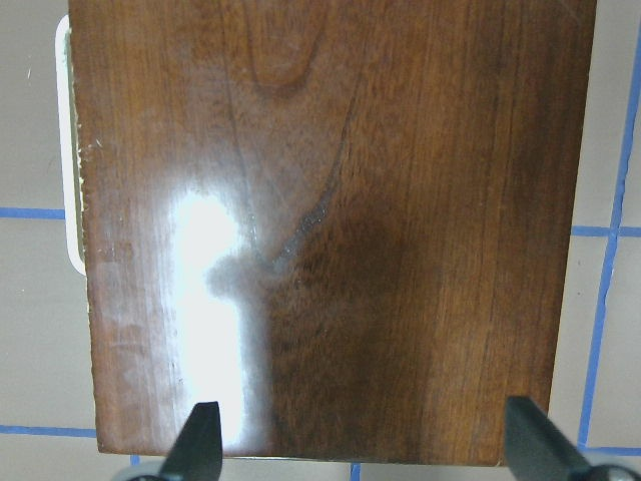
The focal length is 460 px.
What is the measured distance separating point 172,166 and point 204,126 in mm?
27

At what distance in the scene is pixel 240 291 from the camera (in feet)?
0.824

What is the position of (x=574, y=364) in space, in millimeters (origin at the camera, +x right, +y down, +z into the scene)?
(262, 127, 483)

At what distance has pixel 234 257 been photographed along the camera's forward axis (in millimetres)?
247

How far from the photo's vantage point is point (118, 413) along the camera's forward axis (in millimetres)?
267

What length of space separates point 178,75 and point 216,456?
0.583 ft

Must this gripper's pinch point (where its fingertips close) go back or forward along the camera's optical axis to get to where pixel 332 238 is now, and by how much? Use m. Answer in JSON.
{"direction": "forward", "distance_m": 0.085}

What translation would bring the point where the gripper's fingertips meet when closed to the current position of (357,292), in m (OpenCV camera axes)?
(0.006, -0.031, 0.091)

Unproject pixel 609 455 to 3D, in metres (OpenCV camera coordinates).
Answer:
(0.311, 0.231, 0.502)

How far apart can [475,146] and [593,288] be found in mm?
317

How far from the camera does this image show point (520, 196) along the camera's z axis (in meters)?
0.241

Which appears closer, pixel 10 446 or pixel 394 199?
pixel 394 199

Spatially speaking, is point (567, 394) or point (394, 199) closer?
point (394, 199)

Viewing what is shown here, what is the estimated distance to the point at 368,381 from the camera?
262 millimetres

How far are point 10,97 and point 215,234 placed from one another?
13.32 inches

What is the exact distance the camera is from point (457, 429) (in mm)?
269

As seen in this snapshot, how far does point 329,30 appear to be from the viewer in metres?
0.227

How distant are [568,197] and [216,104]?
187 mm

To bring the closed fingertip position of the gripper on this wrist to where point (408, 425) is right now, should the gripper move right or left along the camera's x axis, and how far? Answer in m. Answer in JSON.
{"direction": "right", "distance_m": 0.037}

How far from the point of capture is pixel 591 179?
448 millimetres

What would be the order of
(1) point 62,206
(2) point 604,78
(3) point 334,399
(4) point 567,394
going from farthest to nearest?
(4) point 567,394
(1) point 62,206
(2) point 604,78
(3) point 334,399

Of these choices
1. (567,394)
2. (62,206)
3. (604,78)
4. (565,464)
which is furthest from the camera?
(567,394)

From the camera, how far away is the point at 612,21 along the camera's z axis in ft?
1.383

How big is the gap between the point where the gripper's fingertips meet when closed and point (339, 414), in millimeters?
114

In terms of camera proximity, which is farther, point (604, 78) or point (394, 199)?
point (604, 78)

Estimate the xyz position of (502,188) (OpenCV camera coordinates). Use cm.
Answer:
(9.3, -2.8, 24.1)

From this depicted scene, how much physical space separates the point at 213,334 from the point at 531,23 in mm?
229
